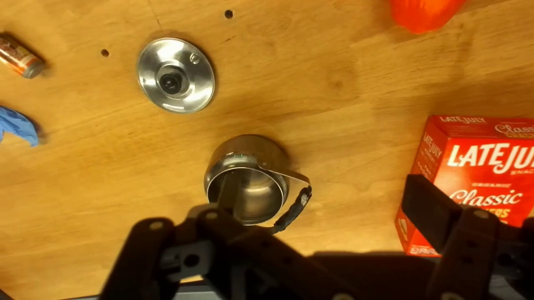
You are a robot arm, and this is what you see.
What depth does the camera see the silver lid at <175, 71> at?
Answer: around 14.1 inches
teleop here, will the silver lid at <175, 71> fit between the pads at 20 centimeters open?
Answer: yes
